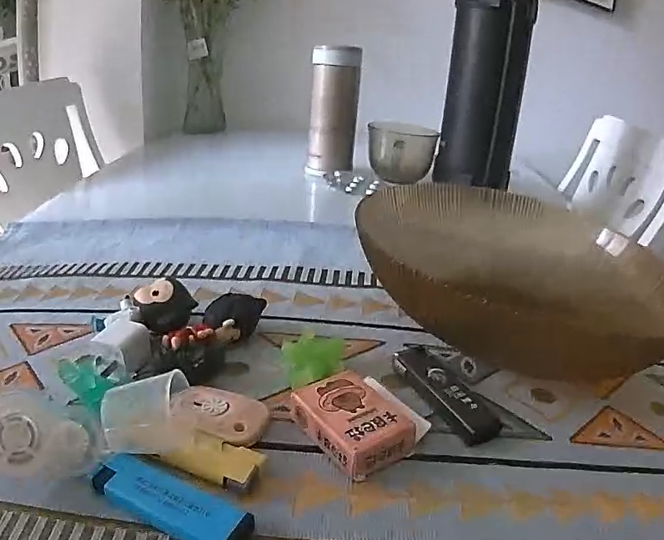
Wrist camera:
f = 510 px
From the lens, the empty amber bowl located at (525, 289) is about 428 millimetres away.
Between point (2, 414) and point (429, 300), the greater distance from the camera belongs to point (429, 300).
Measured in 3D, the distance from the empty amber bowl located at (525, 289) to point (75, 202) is 540 millimetres.
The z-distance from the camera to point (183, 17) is 960 millimetres.
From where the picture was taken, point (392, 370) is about 317 millimetres away.
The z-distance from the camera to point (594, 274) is 411 millimetres.
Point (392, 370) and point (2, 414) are 227 millimetres apart.
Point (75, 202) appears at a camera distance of 611 millimetres.
